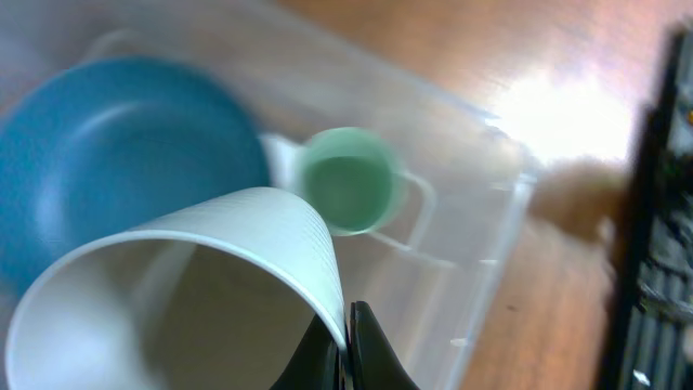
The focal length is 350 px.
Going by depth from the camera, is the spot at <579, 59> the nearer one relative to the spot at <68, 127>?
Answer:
no
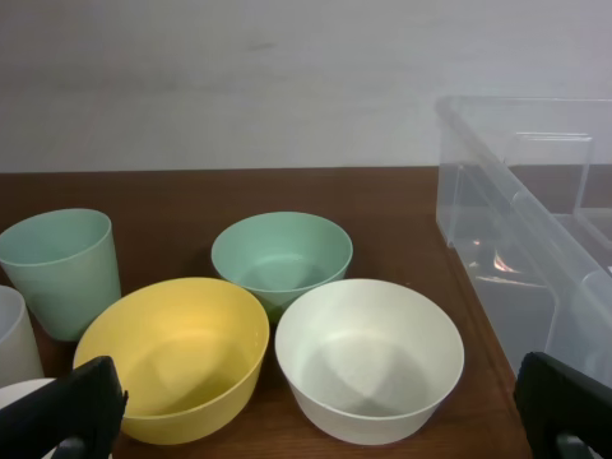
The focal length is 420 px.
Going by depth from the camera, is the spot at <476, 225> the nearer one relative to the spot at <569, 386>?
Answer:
no
